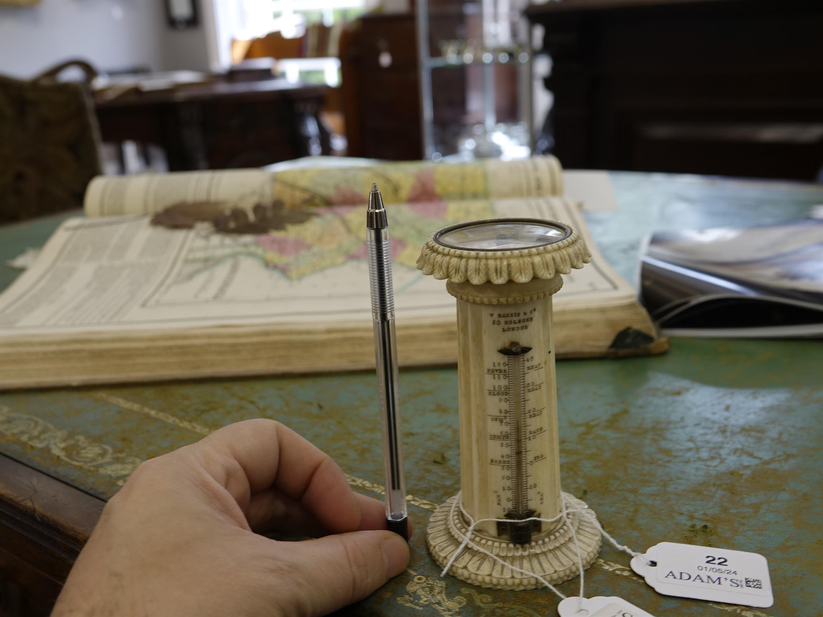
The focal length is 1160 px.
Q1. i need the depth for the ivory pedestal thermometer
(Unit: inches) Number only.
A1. 18.2

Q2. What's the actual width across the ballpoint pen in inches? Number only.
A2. 0.3

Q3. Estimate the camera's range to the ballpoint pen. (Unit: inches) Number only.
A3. 18.0

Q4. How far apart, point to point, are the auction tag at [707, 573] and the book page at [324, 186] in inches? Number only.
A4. 20.5

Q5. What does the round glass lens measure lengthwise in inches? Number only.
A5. 2.1

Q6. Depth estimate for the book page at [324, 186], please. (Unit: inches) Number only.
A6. 35.4

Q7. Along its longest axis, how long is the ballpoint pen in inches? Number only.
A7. 5.4

